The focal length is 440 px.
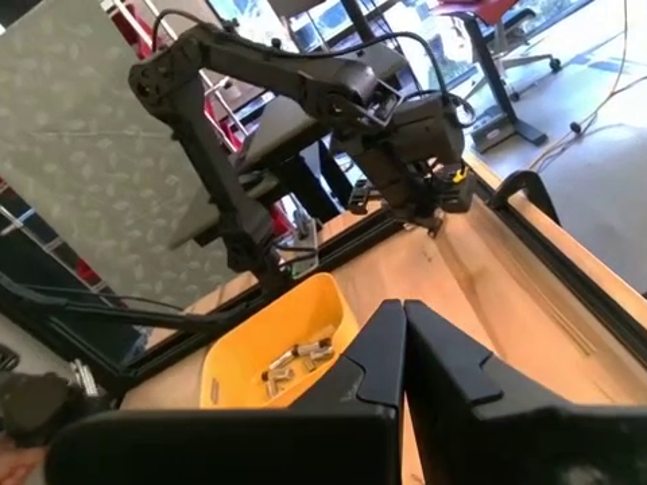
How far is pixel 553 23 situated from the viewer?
301.4 cm

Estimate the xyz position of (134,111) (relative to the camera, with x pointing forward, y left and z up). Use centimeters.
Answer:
(214.2, 88.3, 61.9)

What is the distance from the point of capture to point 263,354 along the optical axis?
0.624 m

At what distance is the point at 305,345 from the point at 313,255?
202mm

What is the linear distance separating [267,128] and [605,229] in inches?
50.86

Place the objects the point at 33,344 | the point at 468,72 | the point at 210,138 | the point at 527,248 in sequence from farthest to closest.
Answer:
the point at 468,72
the point at 33,344
the point at 210,138
the point at 527,248

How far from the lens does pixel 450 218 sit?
0.656 m

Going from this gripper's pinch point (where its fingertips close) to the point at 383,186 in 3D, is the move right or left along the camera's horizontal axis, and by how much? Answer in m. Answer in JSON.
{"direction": "right", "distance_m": 0.054}

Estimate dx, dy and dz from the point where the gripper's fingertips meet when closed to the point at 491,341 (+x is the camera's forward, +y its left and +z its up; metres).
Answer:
(0.333, -0.154, -0.085)

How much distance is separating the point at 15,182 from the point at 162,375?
1.970 m

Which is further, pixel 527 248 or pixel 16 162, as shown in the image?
pixel 16 162

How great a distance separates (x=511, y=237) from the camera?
54.3 cm

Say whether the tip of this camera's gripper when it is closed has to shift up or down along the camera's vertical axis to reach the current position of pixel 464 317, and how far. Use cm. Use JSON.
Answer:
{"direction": "down", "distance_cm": 6.7}

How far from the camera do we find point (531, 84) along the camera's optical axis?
2.820 meters

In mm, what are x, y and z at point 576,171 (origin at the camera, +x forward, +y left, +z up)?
(1906, -1164, 326)

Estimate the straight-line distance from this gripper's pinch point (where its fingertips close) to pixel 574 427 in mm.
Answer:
75

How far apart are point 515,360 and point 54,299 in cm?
71.7

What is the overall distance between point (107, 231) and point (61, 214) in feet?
0.731

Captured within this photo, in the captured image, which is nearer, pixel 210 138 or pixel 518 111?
pixel 210 138

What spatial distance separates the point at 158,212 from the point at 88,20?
2.968ft

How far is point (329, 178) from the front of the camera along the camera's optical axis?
1.549m

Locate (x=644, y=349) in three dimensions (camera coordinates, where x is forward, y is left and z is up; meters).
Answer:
(0.330, -0.262, -0.087)

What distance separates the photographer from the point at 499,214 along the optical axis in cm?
58.3

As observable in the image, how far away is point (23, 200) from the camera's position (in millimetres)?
2397

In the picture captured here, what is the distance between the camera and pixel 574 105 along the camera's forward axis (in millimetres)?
2307

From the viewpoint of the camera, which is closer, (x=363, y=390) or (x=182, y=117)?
(x=363, y=390)

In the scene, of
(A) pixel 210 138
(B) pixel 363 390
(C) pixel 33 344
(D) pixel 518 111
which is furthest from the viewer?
(D) pixel 518 111
